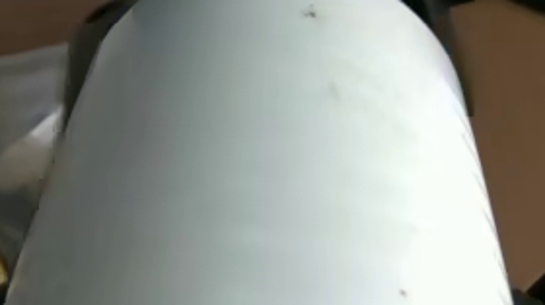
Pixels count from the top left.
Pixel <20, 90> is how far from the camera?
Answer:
21.6 in.
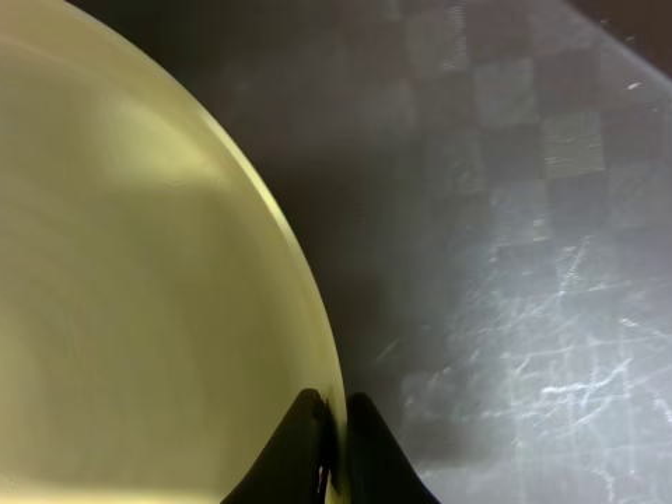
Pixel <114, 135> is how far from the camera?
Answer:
3.8 in.
